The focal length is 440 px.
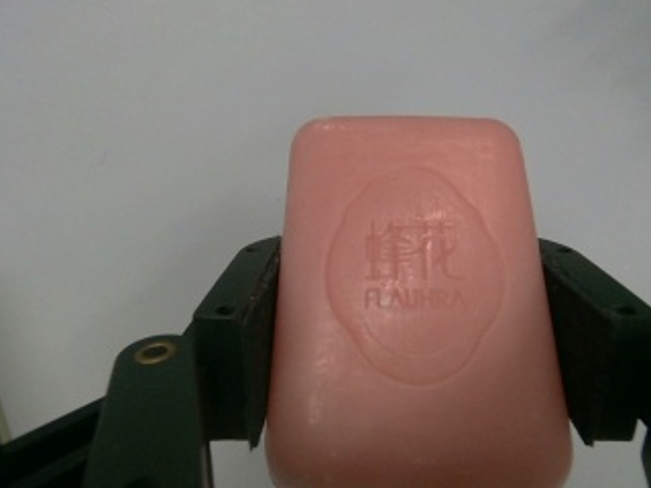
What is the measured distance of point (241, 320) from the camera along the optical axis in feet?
0.221

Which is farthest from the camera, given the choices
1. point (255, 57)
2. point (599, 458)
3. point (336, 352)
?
point (255, 57)

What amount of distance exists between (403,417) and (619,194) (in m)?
0.168

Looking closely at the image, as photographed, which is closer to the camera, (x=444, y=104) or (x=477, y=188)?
(x=477, y=188)

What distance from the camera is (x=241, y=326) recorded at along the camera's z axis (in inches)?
2.64

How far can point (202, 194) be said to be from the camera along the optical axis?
190 mm

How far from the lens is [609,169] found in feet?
0.612

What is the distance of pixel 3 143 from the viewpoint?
0.208 metres

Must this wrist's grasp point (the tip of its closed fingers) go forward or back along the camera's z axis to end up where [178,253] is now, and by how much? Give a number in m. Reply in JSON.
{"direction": "forward", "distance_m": 0.065}

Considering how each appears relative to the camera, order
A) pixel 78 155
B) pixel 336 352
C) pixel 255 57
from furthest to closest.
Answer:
pixel 255 57 > pixel 78 155 > pixel 336 352

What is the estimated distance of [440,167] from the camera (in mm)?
81

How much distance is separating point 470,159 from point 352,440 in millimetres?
54

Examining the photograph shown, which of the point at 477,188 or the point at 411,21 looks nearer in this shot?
the point at 477,188

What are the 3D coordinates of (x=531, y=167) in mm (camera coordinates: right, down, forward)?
(91, -34, 189)

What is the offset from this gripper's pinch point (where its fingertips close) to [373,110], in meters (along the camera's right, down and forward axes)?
(0.005, -0.071, 0.096)

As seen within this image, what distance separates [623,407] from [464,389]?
2.5 cm

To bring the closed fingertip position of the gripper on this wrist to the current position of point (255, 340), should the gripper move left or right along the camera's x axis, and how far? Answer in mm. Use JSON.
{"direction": "left", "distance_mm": 29}

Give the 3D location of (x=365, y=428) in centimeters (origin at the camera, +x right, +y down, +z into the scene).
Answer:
(0.6, 2.8, 6.7)

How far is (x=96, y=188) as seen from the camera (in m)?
0.194

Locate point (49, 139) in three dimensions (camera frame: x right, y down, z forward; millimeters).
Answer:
(-124, -48, 208)

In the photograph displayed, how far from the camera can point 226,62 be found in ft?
0.748

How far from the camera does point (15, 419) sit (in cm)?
15.1

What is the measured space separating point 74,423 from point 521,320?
0.228 ft

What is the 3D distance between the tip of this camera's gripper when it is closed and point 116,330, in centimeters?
10.8

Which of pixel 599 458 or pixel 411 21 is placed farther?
pixel 411 21

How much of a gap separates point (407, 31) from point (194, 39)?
0.372 ft

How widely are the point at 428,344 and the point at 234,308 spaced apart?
31 mm
